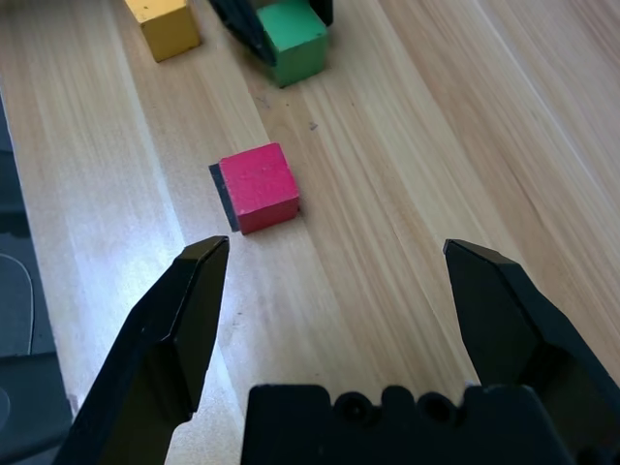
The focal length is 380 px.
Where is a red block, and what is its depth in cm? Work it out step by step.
Pixel: (262, 186)
Edges: (249, 150), (274, 224)
Size in the image = sqrt((274 - 249)**2 + (224 - 150)**2) = 78 px
Actual size ~ 5.1 cm
Depth = focal length * actual size / size in the image = 380 * 5.1 / 78 = 24.8 cm
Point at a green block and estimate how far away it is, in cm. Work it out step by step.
Pixel: (295, 31)
Edges: (271, 46), (326, 33)
Size in the image = sqrt((326 - 271)**2 + (46 - 33)**2) = 57 px
Actual size ~ 4.2 cm
Depth = focal length * actual size / size in the image = 380 * 4.2 / 57 = 28.0 cm
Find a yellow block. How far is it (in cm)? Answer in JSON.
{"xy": [167, 21], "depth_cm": 27.2}
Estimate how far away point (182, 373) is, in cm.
8.4
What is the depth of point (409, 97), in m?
0.30
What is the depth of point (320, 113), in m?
0.29
